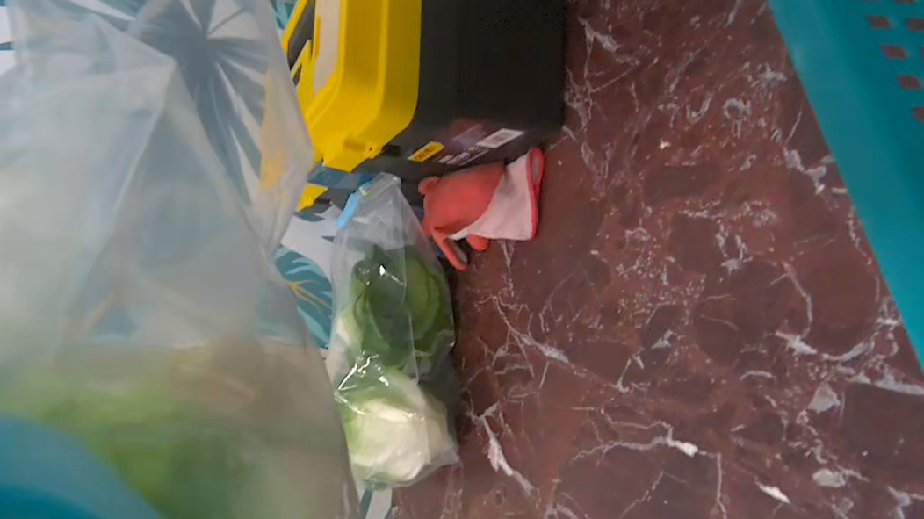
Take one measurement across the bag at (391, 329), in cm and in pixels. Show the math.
Actual size ≈ 11.9 cm
Endpoints: (331, 335), (451, 325)
Size in pixels = √((451 − 331)² + (335 − 325)²) = 120 px
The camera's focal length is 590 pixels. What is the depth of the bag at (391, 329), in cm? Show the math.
Depth = focal length × actual size ÷ size in pixels = 590 × 11.9 ÷ 120 = 58.5 cm
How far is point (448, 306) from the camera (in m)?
0.587
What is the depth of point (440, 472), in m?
0.611
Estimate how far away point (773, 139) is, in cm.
29.9
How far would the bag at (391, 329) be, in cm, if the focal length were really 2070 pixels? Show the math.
Depth = focal length × actual size ÷ size in pixels = 2070 × 11.9 ÷ 120 = 205.3 cm
